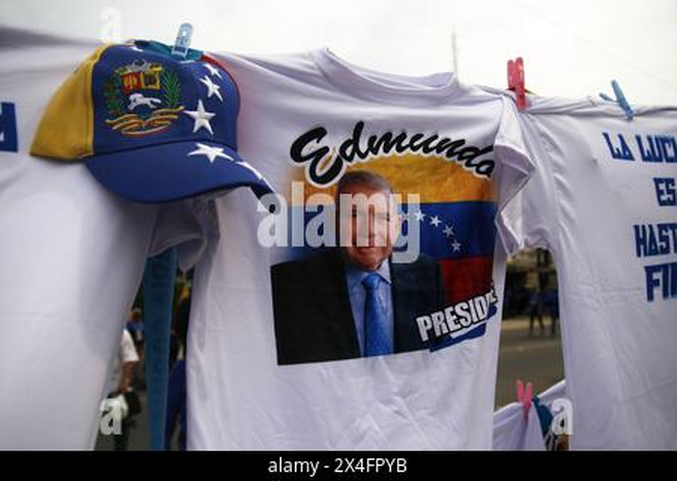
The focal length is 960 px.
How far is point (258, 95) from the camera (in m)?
1.279
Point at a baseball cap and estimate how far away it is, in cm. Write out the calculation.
Position in the image: (151, 122)
Edge pixels: (51, 101), (271, 188)
Size in pixels = √((271 - 51)² + (188 - 101)²) = 237 px
True size ≈ 27.9 cm
Depth = focal length · true size / size in pixels = 960 · 27.9 / 237 = 113.0 cm
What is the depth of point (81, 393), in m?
1.096
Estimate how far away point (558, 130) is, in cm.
155.0
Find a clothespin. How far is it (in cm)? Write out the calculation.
Position in the image: (518, 81)
Edge pixels: (515, 59), (522, 108)
Size in pixels = √((522 - 515)² + (108 - 59)²) = 49 px
True size ≈ 7.8 cm
Depth = focal length · true size / size in pixels = 960 · 7.8 / 49 = 152.8 cm
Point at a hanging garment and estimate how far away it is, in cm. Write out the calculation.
Position in the image: (321, 293)
Edge pixels: (312, 447), (396, 77)
Size in pixels = √((396 - 312)² + (447 - 77)²) = 379 px
True size ≈ 51.7 cm
Depth = focal length · true size / size in pixels = 960 · 51.7 / 379 = 131.0 cm
